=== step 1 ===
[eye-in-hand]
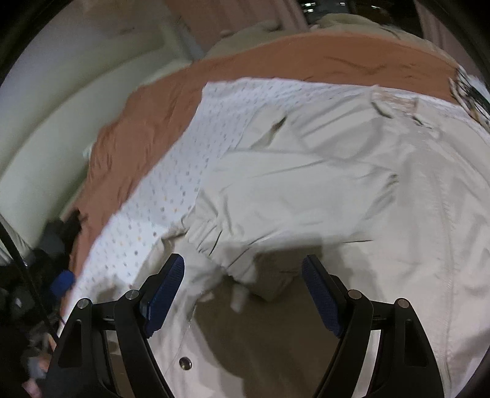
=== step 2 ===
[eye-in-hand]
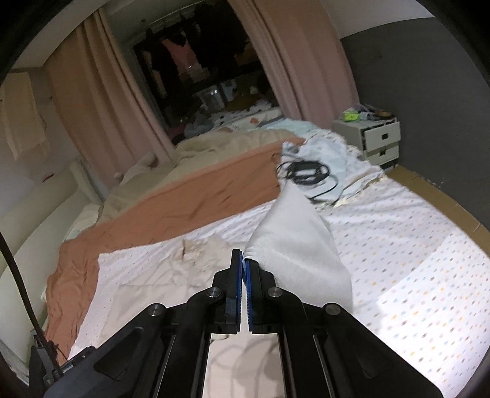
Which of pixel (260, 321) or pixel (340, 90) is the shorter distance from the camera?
Pixel (260, 321) is closer to the camera.
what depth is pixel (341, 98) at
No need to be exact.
Roughly 138 cm from the viewpoint.
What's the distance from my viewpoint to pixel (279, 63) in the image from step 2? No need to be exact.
Maybe 119 cm.
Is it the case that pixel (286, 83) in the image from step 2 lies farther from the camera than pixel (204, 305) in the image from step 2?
yes
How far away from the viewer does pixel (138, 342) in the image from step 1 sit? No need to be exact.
It's roughly 4 cm from the lens.
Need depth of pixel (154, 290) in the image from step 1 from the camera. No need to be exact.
Its depth is about 7 cm.
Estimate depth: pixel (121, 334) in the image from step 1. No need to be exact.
Close to 4 cm.
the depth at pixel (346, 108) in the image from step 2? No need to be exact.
It's about 143 cm away.
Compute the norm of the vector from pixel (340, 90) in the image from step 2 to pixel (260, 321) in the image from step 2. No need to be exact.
Somewhere around 190 cm.
